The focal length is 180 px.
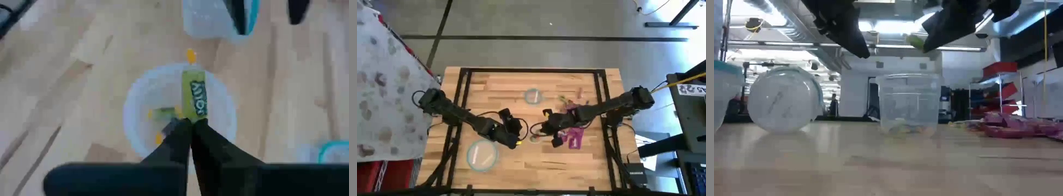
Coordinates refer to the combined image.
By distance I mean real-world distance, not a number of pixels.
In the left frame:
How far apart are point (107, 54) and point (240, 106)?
0.660ft

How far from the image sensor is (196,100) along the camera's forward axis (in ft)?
0.37

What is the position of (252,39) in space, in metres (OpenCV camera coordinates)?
(0.130, -0.100, 0.298)

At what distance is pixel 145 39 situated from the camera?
272 mm

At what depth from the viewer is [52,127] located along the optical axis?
0.20 metres

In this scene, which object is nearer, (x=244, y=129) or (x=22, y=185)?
(x=22, y=185)

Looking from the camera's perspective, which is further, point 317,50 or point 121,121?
point 317,50

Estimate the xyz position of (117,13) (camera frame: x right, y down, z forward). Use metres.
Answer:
(-0.093, -0.138, 0.285)

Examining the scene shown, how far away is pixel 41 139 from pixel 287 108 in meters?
0.32

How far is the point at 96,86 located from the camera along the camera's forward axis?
0.758ft

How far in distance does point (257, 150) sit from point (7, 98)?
30.8 cm

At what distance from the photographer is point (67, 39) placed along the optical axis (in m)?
0.25

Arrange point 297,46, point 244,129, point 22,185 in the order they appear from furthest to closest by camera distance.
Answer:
1. point 297,46
2. point 244,129
3. point 22,185

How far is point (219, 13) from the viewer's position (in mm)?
313

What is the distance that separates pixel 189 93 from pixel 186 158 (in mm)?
57

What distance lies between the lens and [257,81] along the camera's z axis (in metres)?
0.27

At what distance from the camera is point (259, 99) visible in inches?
9.97
